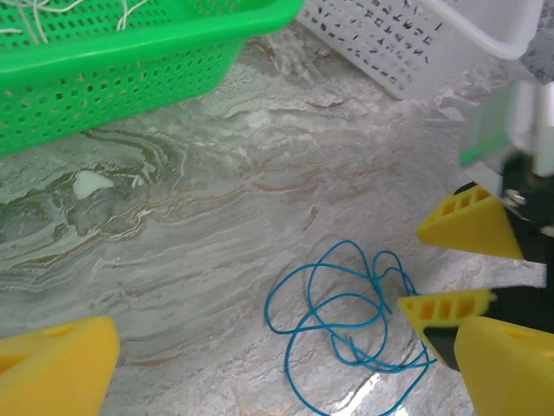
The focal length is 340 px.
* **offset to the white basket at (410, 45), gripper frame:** 4.2 inches right; 2.9 inches up; 9.8 inches forward
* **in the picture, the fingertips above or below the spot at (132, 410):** above
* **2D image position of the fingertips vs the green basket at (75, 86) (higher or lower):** lower
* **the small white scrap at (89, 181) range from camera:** 8.2 inches
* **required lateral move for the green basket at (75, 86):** left
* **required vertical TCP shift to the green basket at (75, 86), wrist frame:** 2.2 inches up
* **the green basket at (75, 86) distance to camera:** 6.4 inches
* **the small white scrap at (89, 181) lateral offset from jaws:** 4.7 inches left
